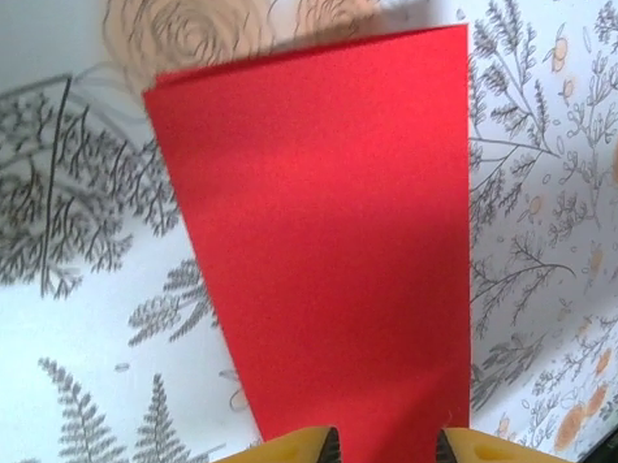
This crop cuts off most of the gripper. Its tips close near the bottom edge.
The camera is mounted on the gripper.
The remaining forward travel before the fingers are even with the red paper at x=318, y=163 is 0.073 meters.
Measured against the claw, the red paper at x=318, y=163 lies left.
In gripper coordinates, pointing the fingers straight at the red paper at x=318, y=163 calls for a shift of 0.019 meters to the left and 0.035 meters up.
